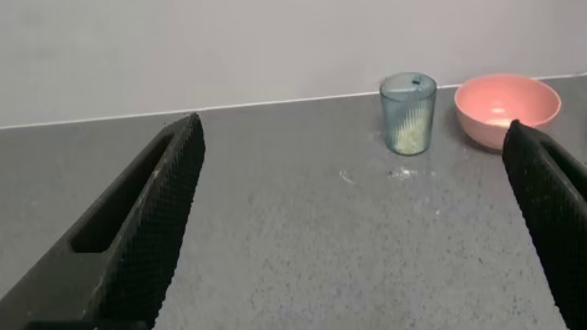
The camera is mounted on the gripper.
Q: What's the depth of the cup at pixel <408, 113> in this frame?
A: 58.2 centimetres
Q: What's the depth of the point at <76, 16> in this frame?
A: 78.0 centimetres
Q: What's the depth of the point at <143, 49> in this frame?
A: 80.5 centimetres
